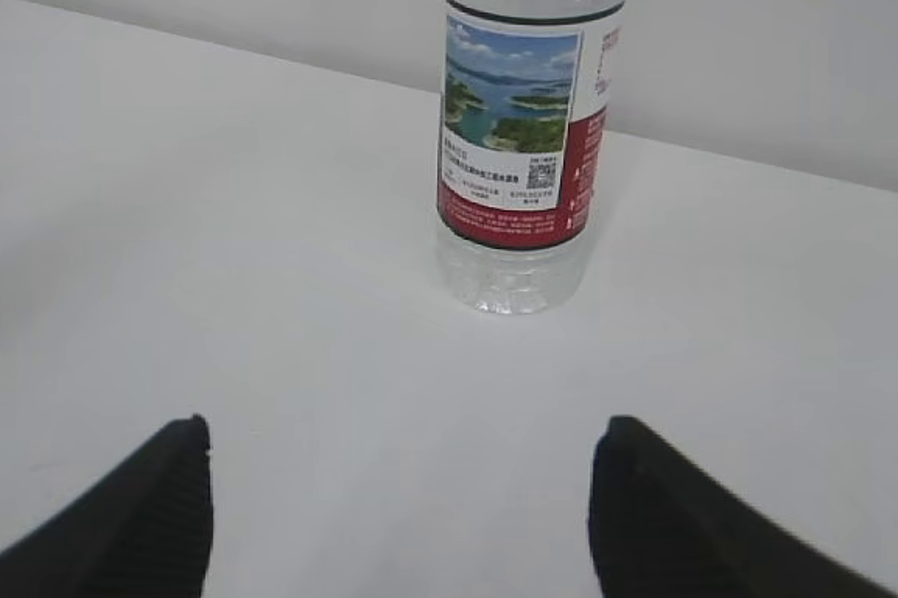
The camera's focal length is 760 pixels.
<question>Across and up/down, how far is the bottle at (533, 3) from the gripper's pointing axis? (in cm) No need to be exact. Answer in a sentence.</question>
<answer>It's 5 centimetres right and 5 centimetres up in the gripper's frame.</answer>
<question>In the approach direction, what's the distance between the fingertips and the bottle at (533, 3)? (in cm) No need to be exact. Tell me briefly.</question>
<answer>The bottle at (533, 3): 16 centimetres.</answer>
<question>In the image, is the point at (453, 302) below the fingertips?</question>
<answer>No.</answer>
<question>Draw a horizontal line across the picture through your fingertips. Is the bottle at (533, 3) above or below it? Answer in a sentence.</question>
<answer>The bottle at (533, 3) appears above the fingertips in the picture.</answer>
